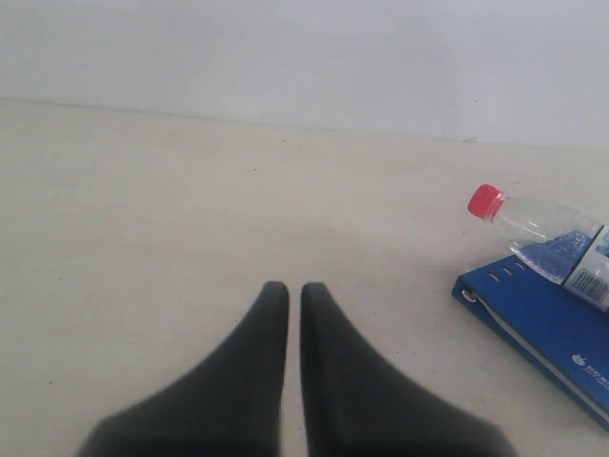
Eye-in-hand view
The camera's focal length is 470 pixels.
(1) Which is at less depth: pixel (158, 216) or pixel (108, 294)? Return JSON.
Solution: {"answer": "pixel (108, 294)"}
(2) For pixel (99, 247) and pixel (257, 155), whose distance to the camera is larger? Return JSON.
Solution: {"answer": "pixel (257, 155)"}
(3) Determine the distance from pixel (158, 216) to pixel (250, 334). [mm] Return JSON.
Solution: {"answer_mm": 390}
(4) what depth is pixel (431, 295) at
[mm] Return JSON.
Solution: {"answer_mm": 415}
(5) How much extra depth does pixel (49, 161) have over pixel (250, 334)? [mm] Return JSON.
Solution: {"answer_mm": 426}
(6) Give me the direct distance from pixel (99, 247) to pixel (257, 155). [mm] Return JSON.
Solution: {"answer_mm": 237}
